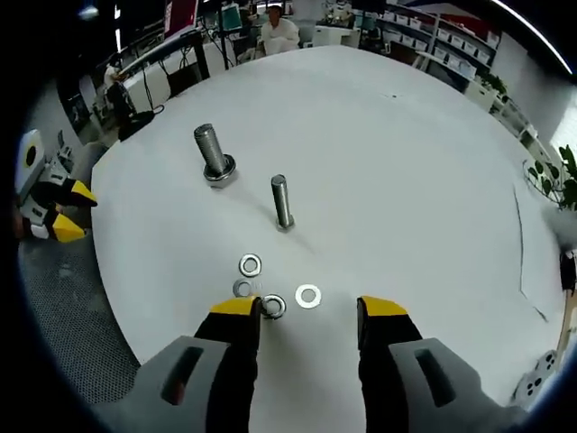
am i right that the thicker bolt at (213, 155) is further from camera than the white round table at (406, 162)
Return a boolean. Answer: False
More than 0.12m between the camera and the spot at pixel (188, 167)? Return a boolean. Answer: True
Determine whether the thin threaded stud at (282, 202) is positioned at a distance of less than 0.3m from the camera. Return a boolean. Answer: True
Find the depth of the spot at pixel (223, 300). Answer: 0.132m
